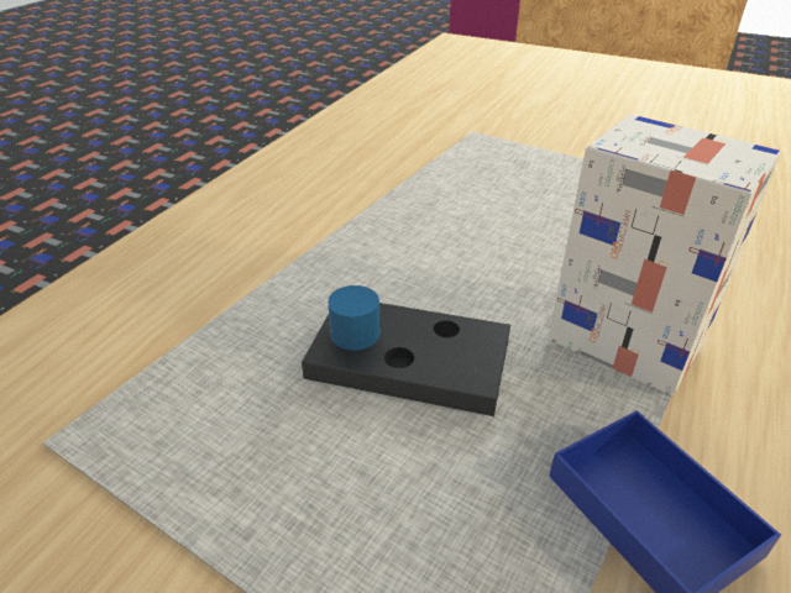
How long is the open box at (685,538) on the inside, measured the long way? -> Around 3.0 inches
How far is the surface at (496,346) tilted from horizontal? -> Around 0 degrees
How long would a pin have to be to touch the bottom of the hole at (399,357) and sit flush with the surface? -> Around 0.3 inches
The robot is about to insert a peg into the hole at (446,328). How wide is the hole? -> Around 0.6 inches
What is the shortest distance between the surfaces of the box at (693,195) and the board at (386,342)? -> Around 1.0 inches
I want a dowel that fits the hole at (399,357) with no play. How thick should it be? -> Around 0.7 inches
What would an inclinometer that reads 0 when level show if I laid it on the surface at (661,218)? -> Around 90 degrees
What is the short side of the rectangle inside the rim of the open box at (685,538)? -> Around 2.0 inches
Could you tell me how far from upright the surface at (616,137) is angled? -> Around 90 degrees
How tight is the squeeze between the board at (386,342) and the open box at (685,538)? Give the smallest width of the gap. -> Around 1.7 inches
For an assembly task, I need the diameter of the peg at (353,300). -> Around 1.2 inches
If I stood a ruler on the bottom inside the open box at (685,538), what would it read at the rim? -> Around 0.6 inches
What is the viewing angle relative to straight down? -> Around 52 degrees
